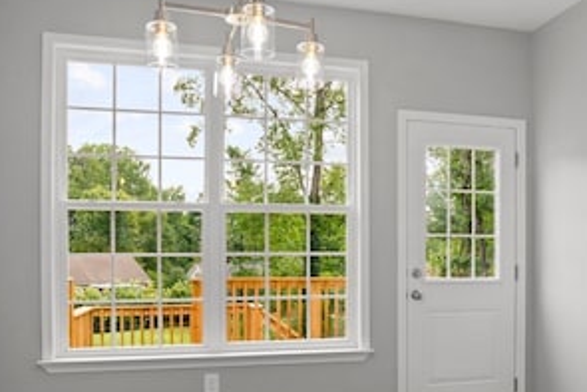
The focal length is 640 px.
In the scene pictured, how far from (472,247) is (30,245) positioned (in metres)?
2.65

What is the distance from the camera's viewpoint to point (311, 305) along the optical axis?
4.05m

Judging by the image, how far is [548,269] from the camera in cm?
404

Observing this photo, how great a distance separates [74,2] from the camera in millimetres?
3948

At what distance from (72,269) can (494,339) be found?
2651 mm

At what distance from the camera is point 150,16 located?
13.1ft

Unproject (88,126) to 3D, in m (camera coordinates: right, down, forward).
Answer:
(-1.14, -0.38, 3.97)

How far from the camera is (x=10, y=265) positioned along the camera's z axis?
3.74 metres

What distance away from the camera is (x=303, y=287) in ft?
13.3

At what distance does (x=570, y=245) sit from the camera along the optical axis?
382 cm

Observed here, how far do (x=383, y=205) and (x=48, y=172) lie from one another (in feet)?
6.31

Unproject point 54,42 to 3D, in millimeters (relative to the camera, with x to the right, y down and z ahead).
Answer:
(-1279, -819, 3905)

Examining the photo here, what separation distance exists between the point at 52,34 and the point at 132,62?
42cm

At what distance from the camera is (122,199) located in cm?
394

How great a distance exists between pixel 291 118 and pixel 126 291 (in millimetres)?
1439

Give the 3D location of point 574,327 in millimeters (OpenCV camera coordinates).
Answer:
(1737, 807, 3725)

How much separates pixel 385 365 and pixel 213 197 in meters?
1.48

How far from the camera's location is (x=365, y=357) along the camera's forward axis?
3951mm
